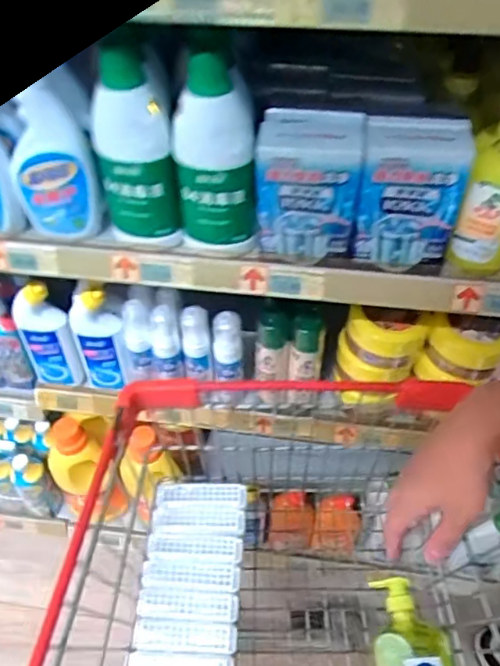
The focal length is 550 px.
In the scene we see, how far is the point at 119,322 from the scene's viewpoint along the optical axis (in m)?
0.85

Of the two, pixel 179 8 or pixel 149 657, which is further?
pixel 149 657

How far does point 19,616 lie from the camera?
1195 millimetres

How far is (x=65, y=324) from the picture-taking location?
858mm

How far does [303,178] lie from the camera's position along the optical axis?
0.57m

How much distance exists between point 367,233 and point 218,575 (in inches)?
17.81

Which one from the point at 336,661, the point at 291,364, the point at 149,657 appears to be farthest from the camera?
the point at 291,364

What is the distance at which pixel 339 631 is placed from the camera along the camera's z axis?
73.4cm

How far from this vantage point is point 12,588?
1.24 meters

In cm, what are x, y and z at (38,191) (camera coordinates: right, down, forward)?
(-25.0, -16.7, 65.2)

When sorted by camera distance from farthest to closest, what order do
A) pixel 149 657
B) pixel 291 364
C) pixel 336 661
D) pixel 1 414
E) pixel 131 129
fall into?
1. pixel 1 414
2. pixel 291 364
3. pixel 336 661
4. pixel 149 657
5. pixel 131 129

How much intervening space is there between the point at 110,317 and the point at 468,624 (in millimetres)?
909

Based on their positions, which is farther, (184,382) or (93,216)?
(93,216)

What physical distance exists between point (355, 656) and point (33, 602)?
804 millimetres

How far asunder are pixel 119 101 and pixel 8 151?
18.4cm

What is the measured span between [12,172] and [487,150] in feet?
1.73

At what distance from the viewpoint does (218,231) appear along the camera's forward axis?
656mm

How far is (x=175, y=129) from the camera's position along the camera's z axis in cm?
58.7

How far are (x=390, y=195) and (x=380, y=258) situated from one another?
85mm

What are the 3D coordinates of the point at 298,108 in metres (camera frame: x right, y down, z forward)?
(0.051, -0.240, 0.589)

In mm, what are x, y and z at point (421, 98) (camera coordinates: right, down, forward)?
(194, -265, 623)

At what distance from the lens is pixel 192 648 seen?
64.4 cm

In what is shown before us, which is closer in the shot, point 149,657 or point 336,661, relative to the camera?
point 149,657
